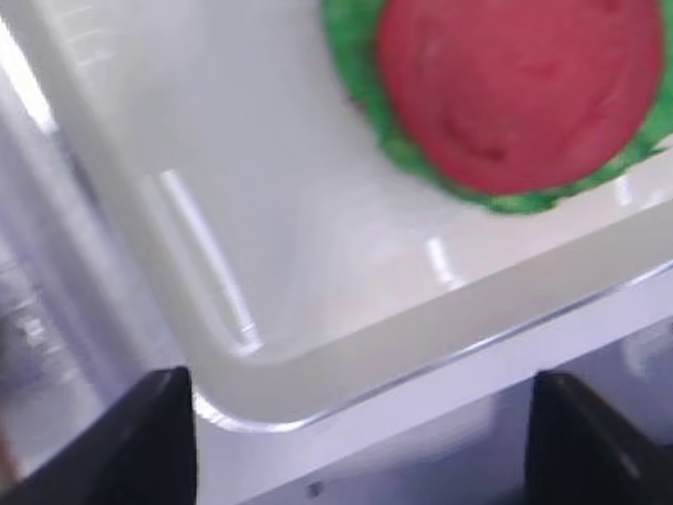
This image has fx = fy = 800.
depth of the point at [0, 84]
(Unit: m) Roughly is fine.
It's 0.22 m away.
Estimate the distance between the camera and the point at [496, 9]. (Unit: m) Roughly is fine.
That's 0.21 m.
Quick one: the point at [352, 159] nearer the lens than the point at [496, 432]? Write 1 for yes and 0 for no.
1
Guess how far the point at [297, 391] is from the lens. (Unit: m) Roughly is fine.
Somewhere near 0.26 m.
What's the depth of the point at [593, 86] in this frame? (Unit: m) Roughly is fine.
Estimated at 0.22 m.
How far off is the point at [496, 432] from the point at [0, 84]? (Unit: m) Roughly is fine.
Roughly 0.22 m in a straight line.
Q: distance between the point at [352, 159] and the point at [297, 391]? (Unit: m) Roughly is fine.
Close to 0.08 m.
